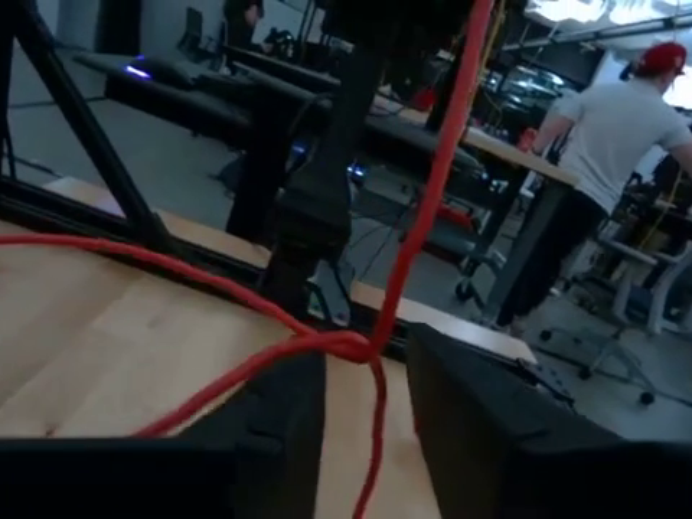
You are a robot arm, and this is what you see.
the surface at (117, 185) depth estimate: 0.483 m
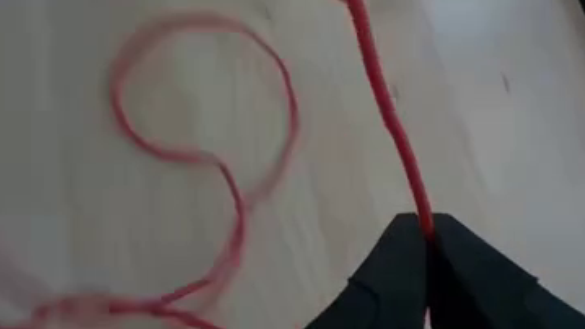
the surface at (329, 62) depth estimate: 0.241 m
